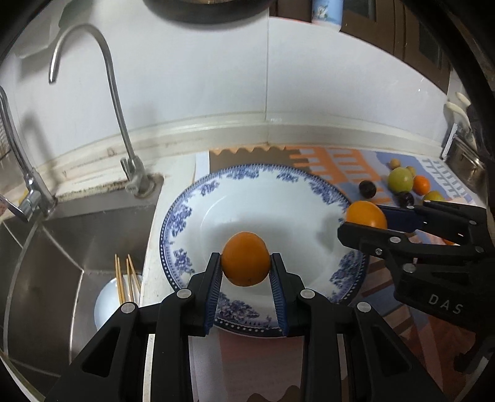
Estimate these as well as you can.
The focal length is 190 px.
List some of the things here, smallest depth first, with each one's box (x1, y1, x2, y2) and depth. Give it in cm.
- blue and white plate: [160, 164, 367, 337]; 20.7 cm
- green fruit: [388, 167, 413, 194]; 22.3 cm
- dark purple fruit: [359, 180, 377, 199]; 22.3 cm
- silver faucet: [49, 24, 155, 197]; 23.5 cm

